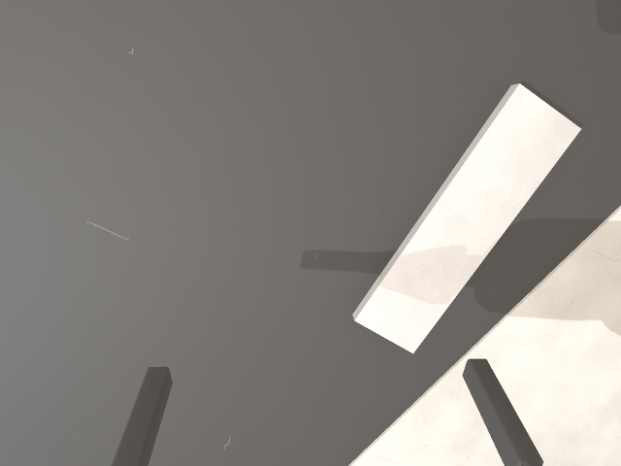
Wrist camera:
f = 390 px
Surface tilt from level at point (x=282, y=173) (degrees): 0
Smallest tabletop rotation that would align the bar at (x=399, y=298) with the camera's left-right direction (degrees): 58
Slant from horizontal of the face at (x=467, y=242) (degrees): 0
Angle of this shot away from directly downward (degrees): 15
